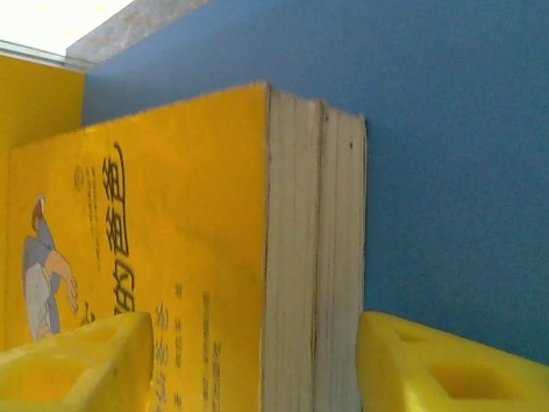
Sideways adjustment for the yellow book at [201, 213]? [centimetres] That's 1.2 cm to the left.
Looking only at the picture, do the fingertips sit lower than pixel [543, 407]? No.
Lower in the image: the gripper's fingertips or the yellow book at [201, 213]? The gripper's fingertips are lower in the image.
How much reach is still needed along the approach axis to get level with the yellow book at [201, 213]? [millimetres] That'd be 18 mm.
